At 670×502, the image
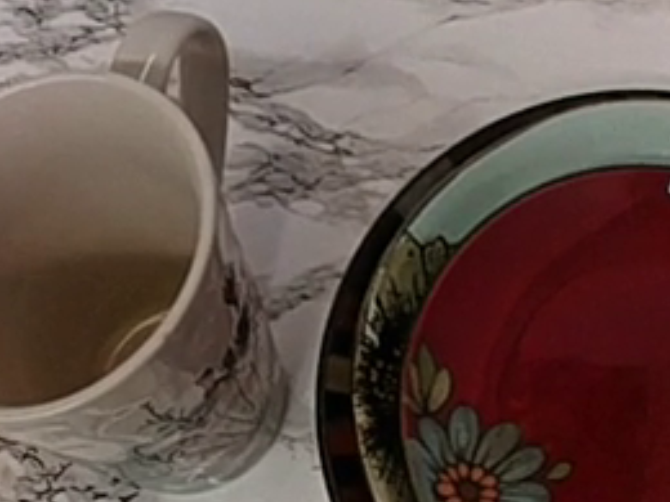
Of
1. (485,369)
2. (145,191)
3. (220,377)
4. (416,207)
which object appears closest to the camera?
(220,377)

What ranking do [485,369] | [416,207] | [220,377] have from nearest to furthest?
[220,377]
[485,369]
[416,207]

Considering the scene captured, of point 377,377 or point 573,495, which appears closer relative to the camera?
point 573,495

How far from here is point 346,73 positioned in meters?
0.38

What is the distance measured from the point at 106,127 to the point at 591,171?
0.515ft

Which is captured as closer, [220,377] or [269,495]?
[220,377]

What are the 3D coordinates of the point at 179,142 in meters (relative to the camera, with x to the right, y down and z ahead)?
(-0.037, -0.026, 0.210)

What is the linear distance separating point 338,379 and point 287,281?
0.238 feet

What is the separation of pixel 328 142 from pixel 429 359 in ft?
0.42

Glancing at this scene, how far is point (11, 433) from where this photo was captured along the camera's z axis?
0.19 meters

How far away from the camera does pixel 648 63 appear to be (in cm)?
36.2

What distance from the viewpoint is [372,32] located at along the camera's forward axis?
388 millimetres

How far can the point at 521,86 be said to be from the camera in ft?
1.20

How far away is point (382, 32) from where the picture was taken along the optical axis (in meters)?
0.39

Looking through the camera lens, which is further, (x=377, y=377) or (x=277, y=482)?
(x=277, y=482)

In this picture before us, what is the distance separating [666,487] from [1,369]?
200mm

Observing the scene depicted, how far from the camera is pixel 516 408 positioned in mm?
265

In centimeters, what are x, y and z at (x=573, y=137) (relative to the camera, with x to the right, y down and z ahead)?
(8.2, -3.9, 29.6)

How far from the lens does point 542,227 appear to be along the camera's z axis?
0.28 m

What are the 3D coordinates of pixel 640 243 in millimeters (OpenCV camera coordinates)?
(100, -2, 279)

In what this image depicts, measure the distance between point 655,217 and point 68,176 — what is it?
7.30 inches

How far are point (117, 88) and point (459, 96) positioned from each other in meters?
0.19

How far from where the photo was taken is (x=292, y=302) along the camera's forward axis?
336 millimetres
